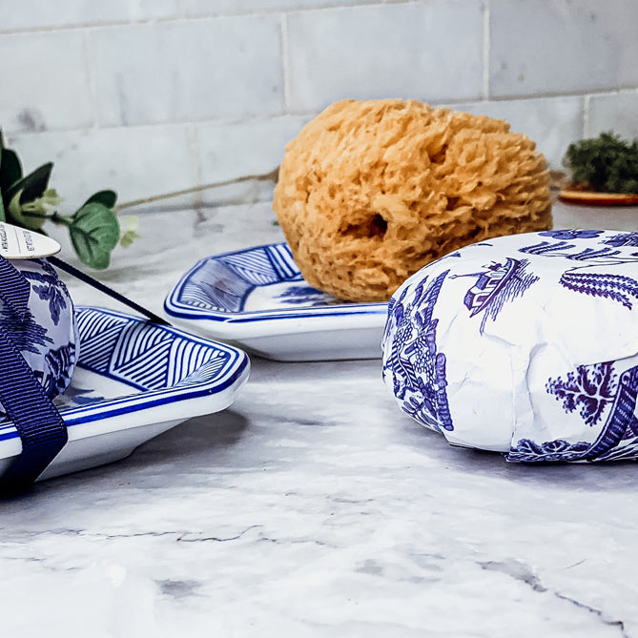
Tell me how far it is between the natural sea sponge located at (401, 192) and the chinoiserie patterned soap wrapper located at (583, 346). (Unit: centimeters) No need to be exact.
Best guess: 14 centimeters.
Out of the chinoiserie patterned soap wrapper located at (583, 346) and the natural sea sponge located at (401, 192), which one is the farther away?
The natural sea sponge is the more distant one.
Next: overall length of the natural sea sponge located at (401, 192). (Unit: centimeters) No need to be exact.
Estimated 9 centimeters.
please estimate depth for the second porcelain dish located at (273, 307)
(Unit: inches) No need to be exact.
About 24 inches from the camera.
